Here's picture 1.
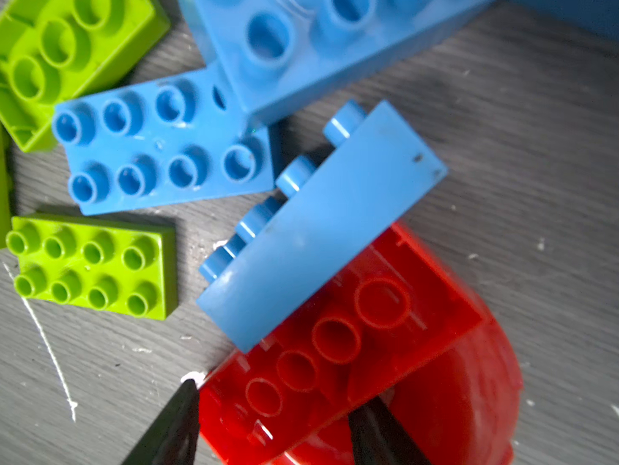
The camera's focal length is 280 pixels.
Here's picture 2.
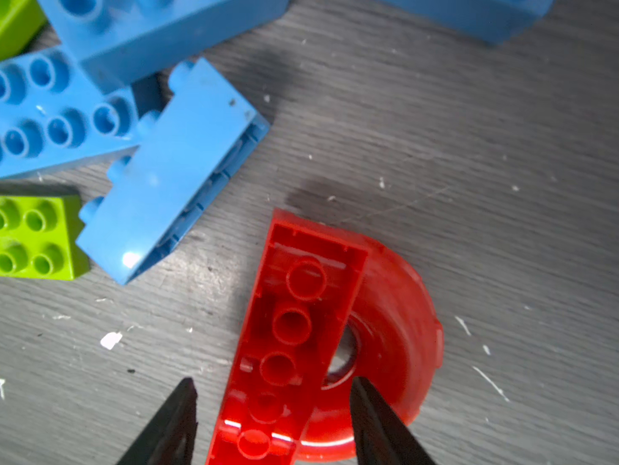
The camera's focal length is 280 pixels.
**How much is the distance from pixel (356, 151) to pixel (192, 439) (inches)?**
The distance is about 3.7 inches.

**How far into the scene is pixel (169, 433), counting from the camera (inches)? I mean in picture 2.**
The depth is 2.5 inches.

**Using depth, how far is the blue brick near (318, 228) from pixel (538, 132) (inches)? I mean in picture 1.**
Close to 2.7 inches.

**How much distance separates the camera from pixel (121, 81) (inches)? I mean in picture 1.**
3.5 inches.

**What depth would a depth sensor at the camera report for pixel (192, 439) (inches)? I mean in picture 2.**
2.5 inches.

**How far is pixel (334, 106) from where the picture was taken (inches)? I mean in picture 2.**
About 3.9 inches.

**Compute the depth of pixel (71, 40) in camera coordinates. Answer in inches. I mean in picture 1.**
Looks like 3.0 inches.

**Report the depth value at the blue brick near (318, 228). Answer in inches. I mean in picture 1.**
Around 2.6 inches.

